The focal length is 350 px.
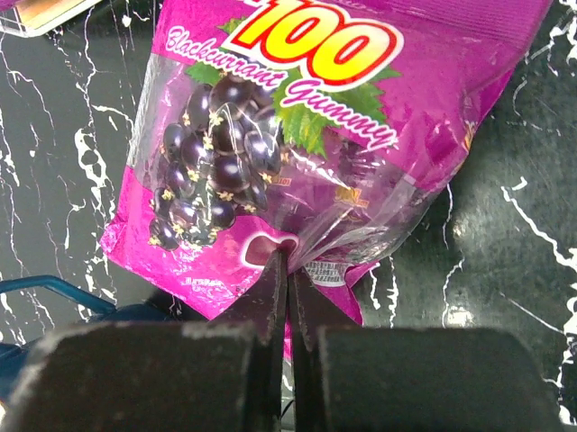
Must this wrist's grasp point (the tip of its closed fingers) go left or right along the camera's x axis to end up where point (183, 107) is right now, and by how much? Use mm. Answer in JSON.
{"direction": "left", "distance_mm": 37}

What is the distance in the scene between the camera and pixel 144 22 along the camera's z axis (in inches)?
8.41

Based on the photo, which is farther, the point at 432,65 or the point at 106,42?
the point at 106,42

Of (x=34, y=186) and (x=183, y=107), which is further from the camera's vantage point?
(x=34, y=186)

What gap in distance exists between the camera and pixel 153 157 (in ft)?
0.447

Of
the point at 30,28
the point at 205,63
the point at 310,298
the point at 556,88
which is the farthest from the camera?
the point at 30,28

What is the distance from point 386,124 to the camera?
10.0cm

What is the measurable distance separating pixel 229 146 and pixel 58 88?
0.692ft

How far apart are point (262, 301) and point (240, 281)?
0.058 m

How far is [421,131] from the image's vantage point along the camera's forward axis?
100mm

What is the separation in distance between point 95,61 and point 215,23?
16.1 centimetres

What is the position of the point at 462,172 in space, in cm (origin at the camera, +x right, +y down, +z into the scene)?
(8.0, -2.3, 16.6)

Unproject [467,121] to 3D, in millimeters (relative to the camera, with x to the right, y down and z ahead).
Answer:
(52, -30, 105)

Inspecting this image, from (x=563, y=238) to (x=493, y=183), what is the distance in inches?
1.50

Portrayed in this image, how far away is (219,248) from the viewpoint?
0.141m

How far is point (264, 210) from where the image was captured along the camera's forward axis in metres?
0.125

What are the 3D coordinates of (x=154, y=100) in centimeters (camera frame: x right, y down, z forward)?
(-5.3, -4.6, 13.5)

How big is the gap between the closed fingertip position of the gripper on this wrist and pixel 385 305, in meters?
0.074

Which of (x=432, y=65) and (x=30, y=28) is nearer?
(x=432, y=65)

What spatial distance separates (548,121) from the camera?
15.0 centimetres

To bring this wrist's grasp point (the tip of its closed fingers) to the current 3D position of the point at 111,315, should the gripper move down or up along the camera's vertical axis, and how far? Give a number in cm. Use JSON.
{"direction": "down", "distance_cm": 4.2}

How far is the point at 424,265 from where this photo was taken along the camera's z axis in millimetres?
181

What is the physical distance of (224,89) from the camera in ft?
0.373

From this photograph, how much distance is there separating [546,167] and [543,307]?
6.6cm

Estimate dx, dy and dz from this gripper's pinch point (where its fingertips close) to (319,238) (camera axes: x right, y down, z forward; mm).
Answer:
(11, -13, -28)

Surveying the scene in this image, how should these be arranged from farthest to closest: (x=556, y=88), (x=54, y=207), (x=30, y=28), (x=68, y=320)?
(x=68, y=320)
(x=54, y=207)
(x=30, y=28)
(x=556, y=88)

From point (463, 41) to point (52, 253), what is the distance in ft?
1.055
